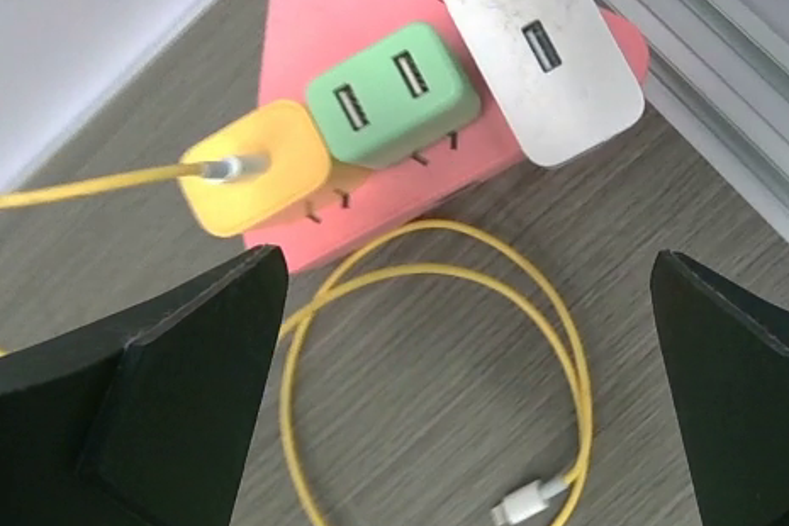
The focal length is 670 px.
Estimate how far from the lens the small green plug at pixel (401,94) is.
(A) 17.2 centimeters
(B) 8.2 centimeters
A
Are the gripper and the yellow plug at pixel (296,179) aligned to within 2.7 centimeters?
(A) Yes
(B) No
B
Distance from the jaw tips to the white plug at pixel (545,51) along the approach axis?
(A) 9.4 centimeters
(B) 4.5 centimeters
B
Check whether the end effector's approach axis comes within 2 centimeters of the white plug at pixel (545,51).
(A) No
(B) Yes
A
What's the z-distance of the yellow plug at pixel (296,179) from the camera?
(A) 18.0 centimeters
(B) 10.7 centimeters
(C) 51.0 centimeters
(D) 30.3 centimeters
A
